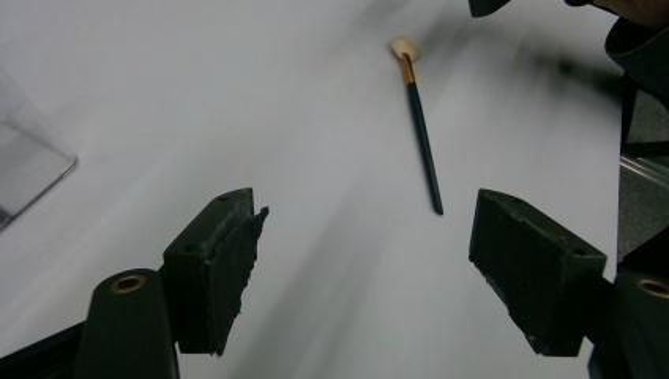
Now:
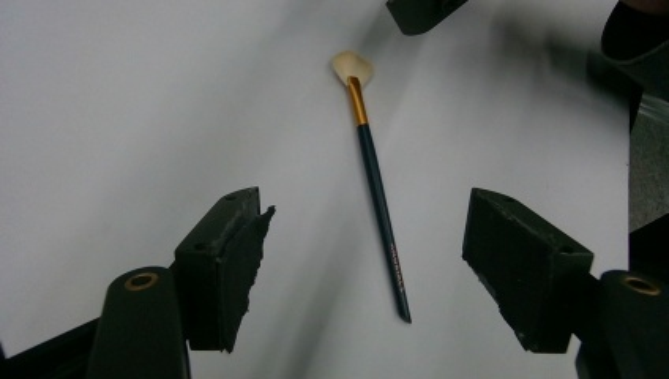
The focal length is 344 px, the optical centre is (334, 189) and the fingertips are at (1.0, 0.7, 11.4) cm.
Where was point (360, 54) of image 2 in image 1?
[412, 40]
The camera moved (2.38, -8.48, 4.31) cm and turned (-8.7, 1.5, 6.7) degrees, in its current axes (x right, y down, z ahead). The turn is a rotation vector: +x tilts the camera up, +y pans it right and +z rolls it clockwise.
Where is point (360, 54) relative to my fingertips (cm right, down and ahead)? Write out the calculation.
Match in image 1: (412, 40)
Lens distortion: small
With the camera's turn undone = (412, 40) rotated by (8.7, -1.5, -6.7) degrees = (386, -34)
Parallax in y = -34 - 54 = -88 px
Pixels from centre = -34 - 189 = -223 px
Depth = (focal length * move down - pixels from centre * move ahead) / parallax = (344 * (-8.48) - (-223) * 4.31) / (-88) = (-2917.12 - (-961.13)) / (-88) = -1955.99 / (-88) = 22.2 cm
Right of the camera = (x - centre x) * depth / focal length = (360 - 334) * 22.2 / 344 = 1.7 cm
Down from the camera = (y - centre y) * depth / focal length = (54 - 189) * 22.2 / 344 = -8.7 cm
From the fingertips = (right, down, depth) - fingertips = (1.7, -8.7, 22.2) - (1.0, 0.7, 11.4) = (0.7, -9.4, 10.8) cm
Between the fingers? no
